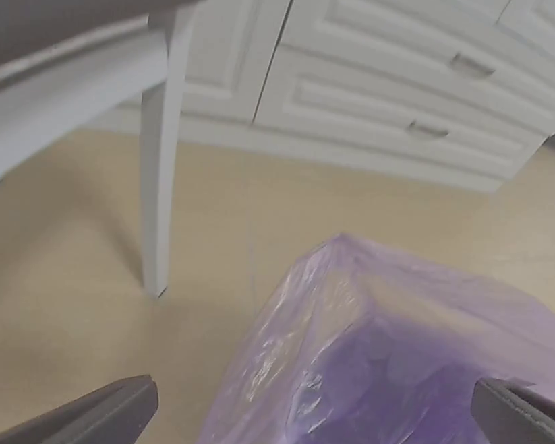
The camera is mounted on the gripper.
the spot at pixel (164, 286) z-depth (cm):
49.7
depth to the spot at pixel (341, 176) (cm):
81.4
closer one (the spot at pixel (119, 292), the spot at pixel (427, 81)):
spot at pixel (119, 292)
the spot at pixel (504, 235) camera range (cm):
85.8
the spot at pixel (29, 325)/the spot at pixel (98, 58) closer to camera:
spot at pixel (98, 58)
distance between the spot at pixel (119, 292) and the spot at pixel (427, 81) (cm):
68.8
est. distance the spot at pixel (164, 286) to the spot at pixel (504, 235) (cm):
87.6
